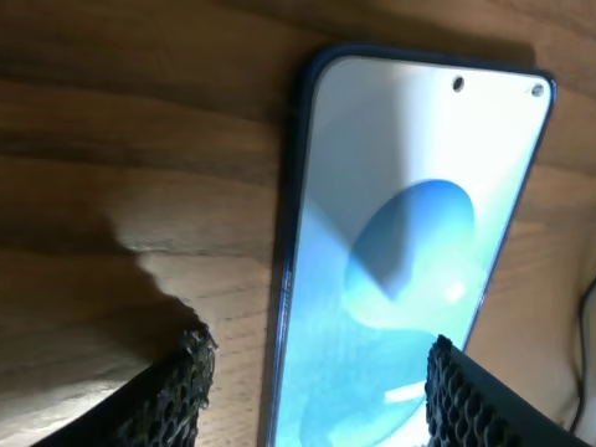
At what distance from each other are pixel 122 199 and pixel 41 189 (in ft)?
0.039

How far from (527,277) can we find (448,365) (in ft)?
0.335

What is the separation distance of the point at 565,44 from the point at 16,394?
157 millimetres

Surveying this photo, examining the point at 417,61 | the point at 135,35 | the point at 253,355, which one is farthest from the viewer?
the point at 253,355

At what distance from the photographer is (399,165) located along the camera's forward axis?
92mm

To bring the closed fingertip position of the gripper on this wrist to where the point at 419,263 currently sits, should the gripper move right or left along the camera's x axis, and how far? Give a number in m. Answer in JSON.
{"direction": "right", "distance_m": 0.030}

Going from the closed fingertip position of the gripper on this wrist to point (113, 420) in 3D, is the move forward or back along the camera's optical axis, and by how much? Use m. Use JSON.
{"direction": "back", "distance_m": 0.035}

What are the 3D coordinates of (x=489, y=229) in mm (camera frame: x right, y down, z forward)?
(58, 2, 119)

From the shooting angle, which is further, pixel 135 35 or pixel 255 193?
pixel 255 193

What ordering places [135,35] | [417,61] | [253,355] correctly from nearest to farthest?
[135,35]
[417,61]
[253,355]

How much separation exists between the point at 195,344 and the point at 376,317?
48 millimetres

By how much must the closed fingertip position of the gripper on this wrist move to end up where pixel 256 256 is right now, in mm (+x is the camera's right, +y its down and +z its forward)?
(-12, -26, -5)

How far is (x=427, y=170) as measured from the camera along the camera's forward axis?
0.096 m

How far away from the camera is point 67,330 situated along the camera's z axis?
0.255ft

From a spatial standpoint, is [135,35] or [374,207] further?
[374,207]

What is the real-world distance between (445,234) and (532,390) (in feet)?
0.570

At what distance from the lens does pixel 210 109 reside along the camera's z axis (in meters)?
0.072

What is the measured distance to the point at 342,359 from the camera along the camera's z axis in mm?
111

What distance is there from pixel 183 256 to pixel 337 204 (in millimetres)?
34

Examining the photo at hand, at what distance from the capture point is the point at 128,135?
68 millimetres

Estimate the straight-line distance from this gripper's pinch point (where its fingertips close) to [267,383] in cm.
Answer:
2.1

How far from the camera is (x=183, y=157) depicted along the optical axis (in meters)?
0.074

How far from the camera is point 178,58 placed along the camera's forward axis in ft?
0.218

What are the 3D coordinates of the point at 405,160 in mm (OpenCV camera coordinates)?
(25, -14, 92)

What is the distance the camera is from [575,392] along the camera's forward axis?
0.271 metres

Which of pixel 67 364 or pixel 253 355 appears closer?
pixel 67 364

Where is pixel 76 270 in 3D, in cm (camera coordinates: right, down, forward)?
(-4.0, 0.8, 7.4)
